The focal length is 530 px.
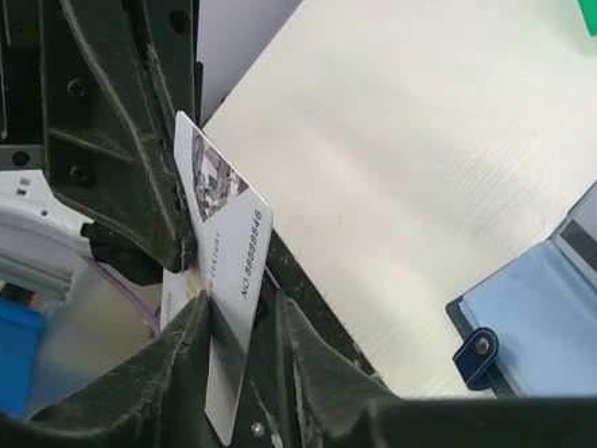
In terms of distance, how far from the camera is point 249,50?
75.2 cm

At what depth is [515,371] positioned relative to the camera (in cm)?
31.2

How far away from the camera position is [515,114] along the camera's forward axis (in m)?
0.400

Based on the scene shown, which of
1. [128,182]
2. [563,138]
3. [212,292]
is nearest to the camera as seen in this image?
[212,292]

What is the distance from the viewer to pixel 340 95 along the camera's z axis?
549 millimetres

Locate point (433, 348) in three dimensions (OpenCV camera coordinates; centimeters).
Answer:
(9.1, 8.5, 36.2)

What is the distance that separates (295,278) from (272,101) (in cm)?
24.6

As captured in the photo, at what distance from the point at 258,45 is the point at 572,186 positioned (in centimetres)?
51.9

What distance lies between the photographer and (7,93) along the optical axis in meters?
0.185

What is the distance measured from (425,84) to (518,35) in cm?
8.1

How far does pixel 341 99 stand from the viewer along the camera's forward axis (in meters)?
0.544

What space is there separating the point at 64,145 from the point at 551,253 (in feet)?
0.920

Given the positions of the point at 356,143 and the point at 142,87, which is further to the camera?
the point at 356,143

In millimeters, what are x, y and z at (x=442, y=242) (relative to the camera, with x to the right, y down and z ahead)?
(105, 13, 394)

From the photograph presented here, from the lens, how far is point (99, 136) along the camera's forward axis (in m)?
0.175

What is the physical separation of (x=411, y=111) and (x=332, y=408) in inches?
16.82

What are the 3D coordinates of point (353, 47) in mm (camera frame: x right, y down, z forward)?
(58, -185, 567)

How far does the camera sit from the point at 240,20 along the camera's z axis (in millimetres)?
723

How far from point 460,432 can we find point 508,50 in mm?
451

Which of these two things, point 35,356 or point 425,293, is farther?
point 35,356

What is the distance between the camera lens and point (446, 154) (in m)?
0.426

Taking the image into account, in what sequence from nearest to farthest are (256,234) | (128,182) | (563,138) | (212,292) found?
(256,234)
(212,292)
(128,182)
(563,138)

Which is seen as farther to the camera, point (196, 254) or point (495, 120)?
point (495, 120)
